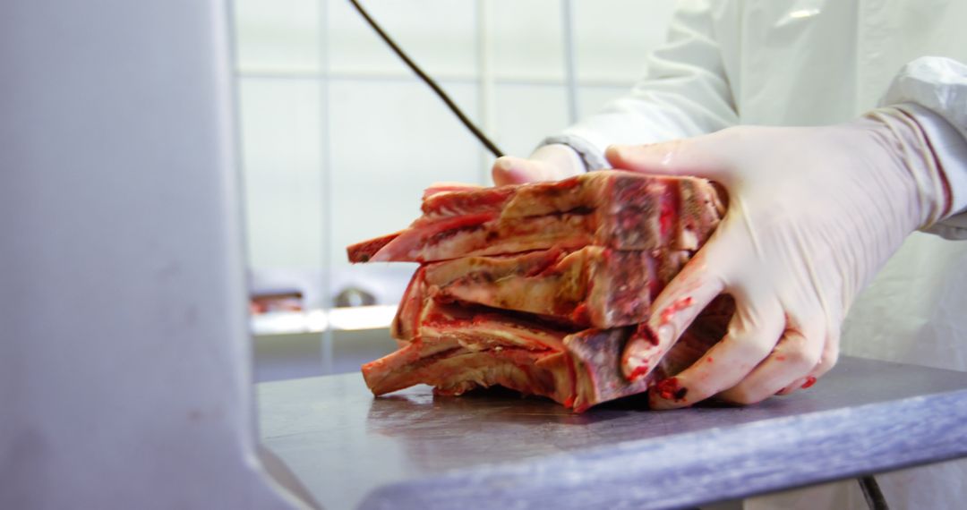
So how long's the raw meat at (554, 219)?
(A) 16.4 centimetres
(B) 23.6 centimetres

A

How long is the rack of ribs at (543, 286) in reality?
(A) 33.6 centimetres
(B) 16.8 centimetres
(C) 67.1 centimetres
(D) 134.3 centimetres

B

